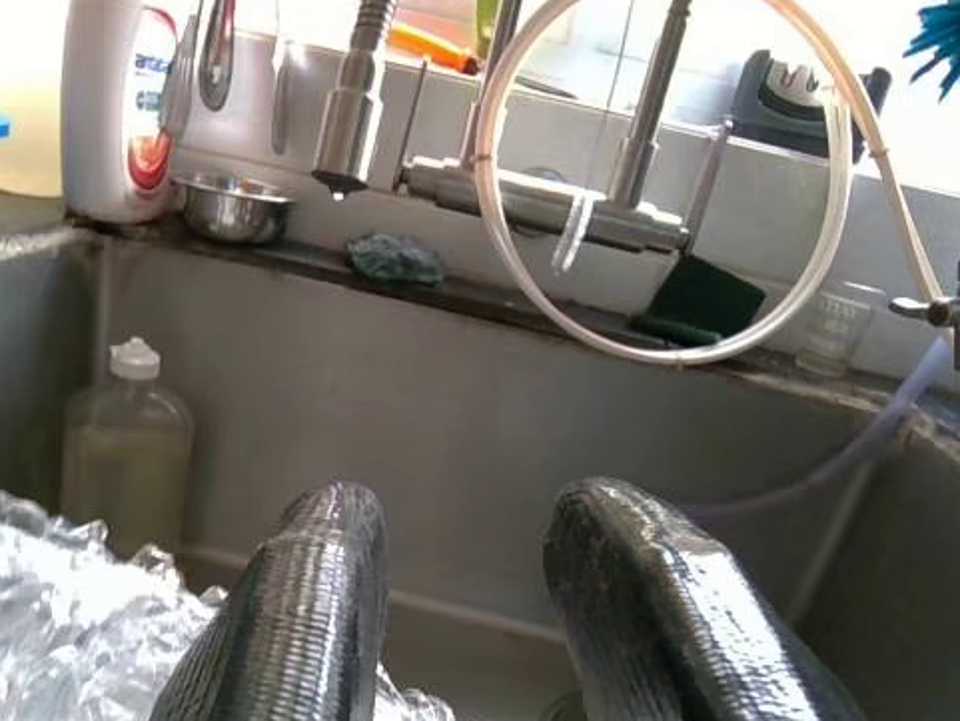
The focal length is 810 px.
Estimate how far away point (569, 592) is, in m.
0.10
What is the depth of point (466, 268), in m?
0.54
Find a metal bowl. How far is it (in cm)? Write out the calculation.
Pixel: (228, 208)
Edge pixels: (186, 200), (283, 221)
Apparent size = √((283 − 186)² + (221 − 200)²) = 99 px
Real size ≈ 6.4 cm
Depth = focal length × real size / apparent size = 810 × 6.4 / 99 = 52.4 cm
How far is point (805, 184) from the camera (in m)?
0.52
